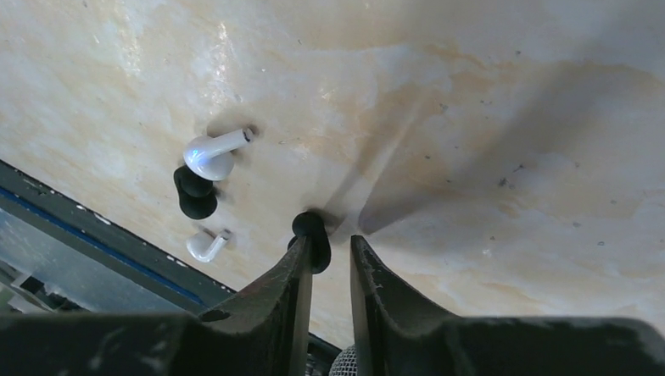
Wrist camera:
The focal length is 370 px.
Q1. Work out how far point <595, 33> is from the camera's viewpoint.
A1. approximately 6.8 centimetres

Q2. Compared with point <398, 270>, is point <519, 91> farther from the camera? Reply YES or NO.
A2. NO

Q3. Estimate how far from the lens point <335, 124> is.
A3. approximately 11.3 centimetres

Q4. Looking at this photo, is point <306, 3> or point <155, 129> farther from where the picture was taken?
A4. point <155, 129>

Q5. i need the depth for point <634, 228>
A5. approximately 9.6 centimetres

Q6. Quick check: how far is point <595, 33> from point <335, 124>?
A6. approximately 6.7 centimetres

